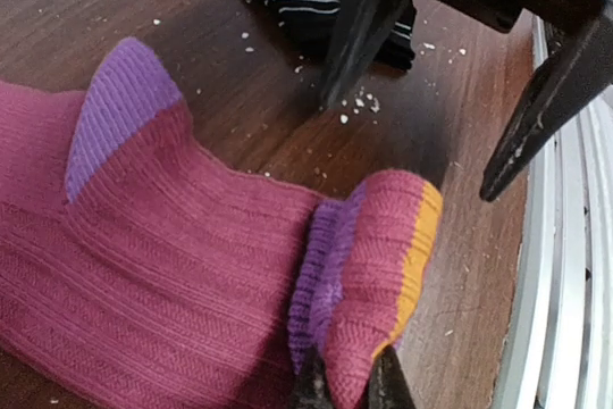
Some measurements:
(1) What move in the plane perpendicular to the gripper's axis makes the tool tip face the sock at (140, 267) head-on? Round it.
Solution: left: 6 centimetres; up: 2 centimetres
(2) Report the depth value at the sock at (140, 267). Round it.
Solution: 9 centimetres
